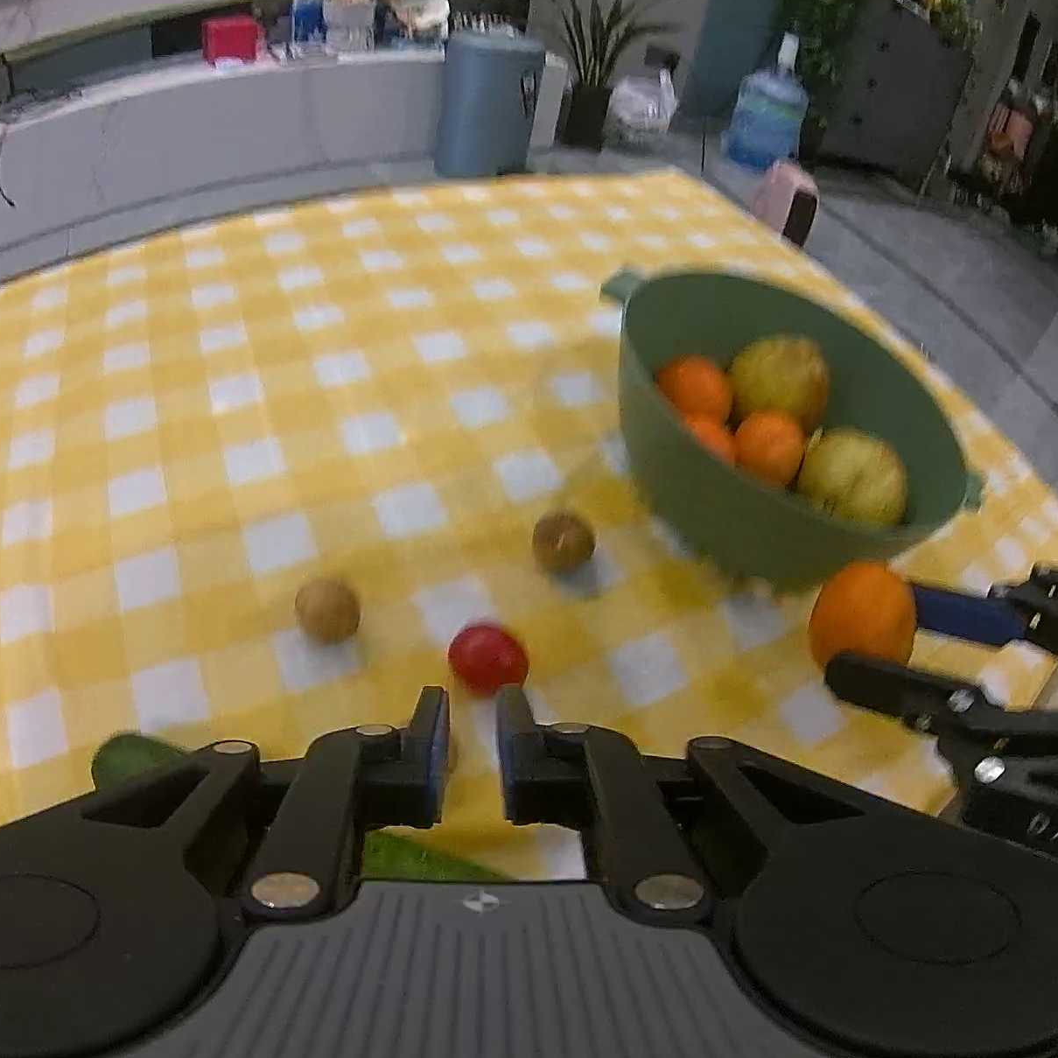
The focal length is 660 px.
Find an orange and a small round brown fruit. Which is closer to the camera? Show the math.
Orange: pixel (863, 611), depth ≈ 18.0 cm
Small round brown fruit: pixel (328, 607), depth ≈ 24.6 cm
Compare the depths: 18.0 < 24.6
Closer to the camera: orange
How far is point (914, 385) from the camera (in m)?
0.307
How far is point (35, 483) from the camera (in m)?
0.283
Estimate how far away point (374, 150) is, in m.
1.503
